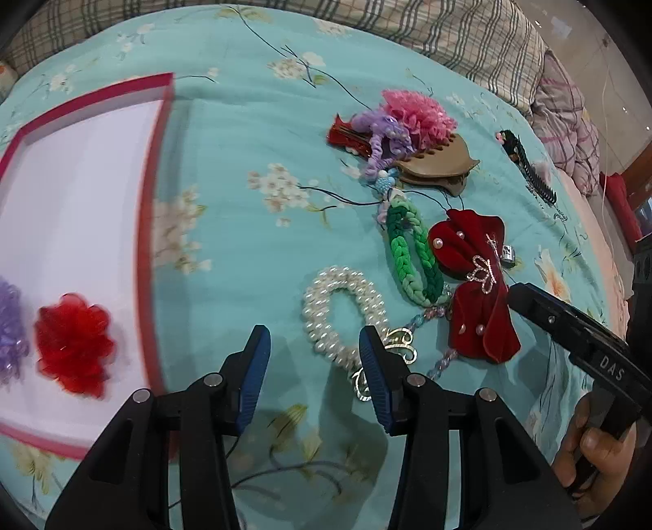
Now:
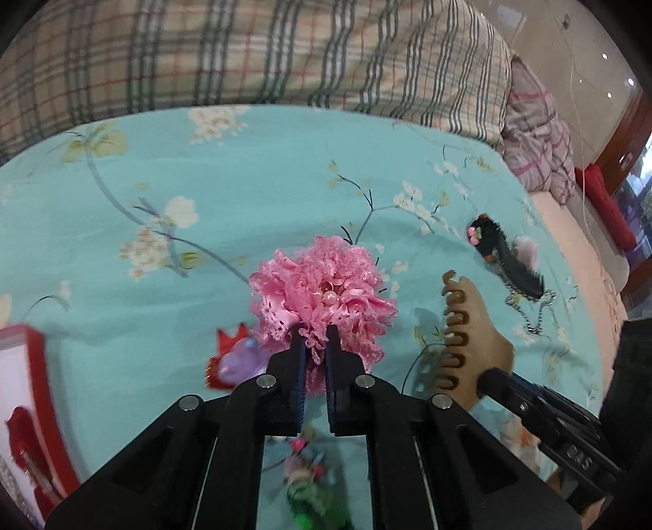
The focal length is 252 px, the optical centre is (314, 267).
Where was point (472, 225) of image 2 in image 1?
[499, 132]
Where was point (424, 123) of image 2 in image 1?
[468, 78]
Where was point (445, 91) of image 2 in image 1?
[486, 60]
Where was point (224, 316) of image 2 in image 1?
[340, 110]
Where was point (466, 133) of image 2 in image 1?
[501, 96]
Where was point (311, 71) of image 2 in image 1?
[393, 19]
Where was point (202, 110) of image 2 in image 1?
[321, 20]
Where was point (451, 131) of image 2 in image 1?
[489, 90]
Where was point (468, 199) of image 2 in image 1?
[497, 122]
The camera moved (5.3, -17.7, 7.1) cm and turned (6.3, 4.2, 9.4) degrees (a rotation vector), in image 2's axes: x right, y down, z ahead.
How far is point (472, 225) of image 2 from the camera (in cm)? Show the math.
In image 1: (499, 132)
Lens distortion: too large to triangulate
Depth by eye ≈ 25.4 cm
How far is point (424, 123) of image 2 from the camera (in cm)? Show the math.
In image 1: (468, 78)
Lens distortion: too large to triangulate
Depth by eye ≈ 39.2 cm
